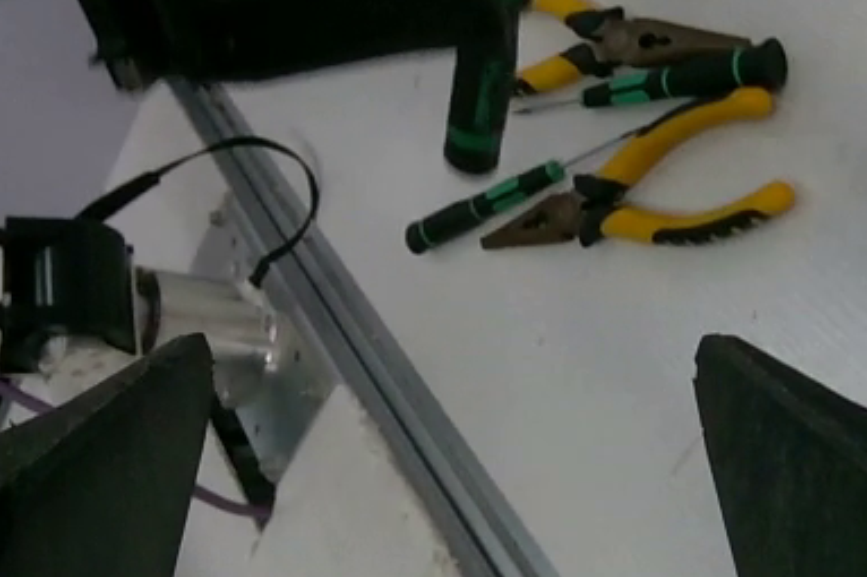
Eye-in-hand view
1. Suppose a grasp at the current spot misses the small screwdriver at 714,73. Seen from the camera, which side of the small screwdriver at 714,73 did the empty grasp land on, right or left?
Left.
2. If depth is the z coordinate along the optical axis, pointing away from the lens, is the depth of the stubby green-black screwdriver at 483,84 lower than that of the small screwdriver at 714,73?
Yes.
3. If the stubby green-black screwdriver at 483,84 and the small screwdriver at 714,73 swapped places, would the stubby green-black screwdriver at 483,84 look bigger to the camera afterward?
No.
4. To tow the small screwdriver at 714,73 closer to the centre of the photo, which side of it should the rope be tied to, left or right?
Left.
